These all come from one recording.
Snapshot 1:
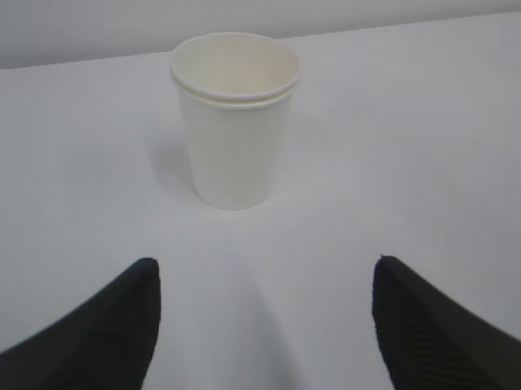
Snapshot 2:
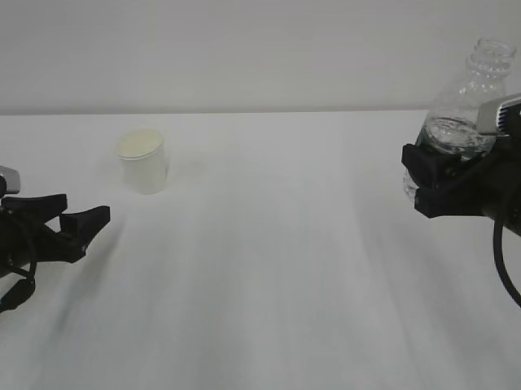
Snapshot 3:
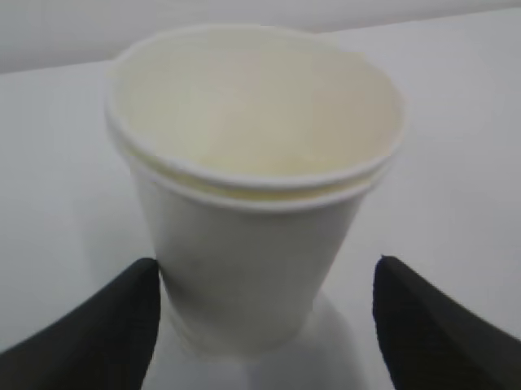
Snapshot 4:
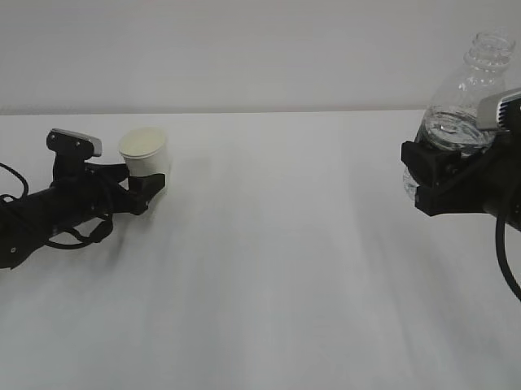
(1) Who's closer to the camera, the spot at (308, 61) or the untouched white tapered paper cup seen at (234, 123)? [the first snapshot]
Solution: the untouched white tapered paper cup seen at (234, 123)
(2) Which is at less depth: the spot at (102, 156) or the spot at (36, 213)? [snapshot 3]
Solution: the spot at (36, 213)
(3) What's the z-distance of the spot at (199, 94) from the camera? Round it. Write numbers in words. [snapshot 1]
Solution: nineteen centimetres
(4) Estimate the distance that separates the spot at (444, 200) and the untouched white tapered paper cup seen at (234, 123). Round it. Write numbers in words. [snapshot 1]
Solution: sixteen centimetres
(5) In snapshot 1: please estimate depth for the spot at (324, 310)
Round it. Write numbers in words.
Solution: twenty centimetres
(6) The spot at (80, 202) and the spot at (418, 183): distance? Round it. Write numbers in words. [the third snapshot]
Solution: seventeen centimetres
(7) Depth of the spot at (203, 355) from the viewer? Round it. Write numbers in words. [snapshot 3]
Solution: thirteen centimetres
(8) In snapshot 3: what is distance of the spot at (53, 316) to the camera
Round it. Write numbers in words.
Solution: fourteen centimetres
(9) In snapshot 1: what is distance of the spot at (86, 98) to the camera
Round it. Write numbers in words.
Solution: thirty-three centimetres
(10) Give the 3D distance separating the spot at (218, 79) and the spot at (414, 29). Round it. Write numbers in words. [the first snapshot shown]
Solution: thirty-seven centimetres
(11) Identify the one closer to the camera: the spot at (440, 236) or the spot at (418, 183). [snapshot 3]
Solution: the spot at (440, 236)
